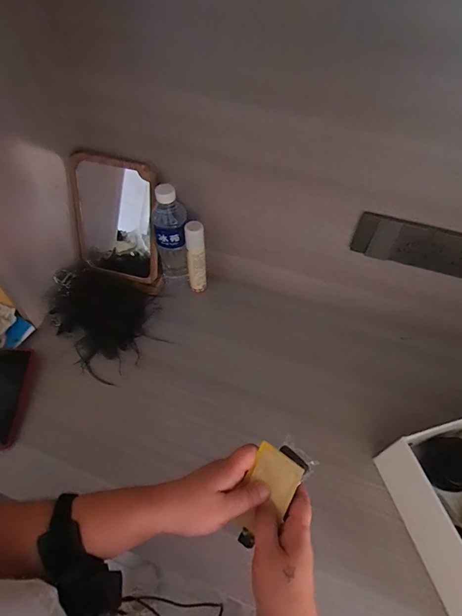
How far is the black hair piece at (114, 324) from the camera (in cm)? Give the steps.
Edge pixels: (60, 269), (138, 361)
Physical size: about 22.3 cm
Size in pixels = sqrt((138 - 60)^2 + (361 - 269)^2) = 121 px
Focal length: about 360 px
Depth = focal length * physical size / size in pixels = 360 * 22.3 / 121 = 66.3 cm
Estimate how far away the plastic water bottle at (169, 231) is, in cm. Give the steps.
Edge pixels: (168, 183), (169, 279)
Physical size: about 17.6 cm
Size in pixels = sqrt((169 - 168)^2 + (279 - 183)^2) = 96 px
Depth = focal length * physical size / size in pixels = 360 * 17.6 / 96 = 66.0 cm
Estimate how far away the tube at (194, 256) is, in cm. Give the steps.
Edge pixels: (193, 220), (198, 292)
Physical size: about 13.4 cm
Size in pixels = sqrt((198 - 193)^2 + (292 - 220)^2) = 72 px
Depth = focal length * physical size / size in pixels = 360 * 13.4 / 72 = 67.0 cm
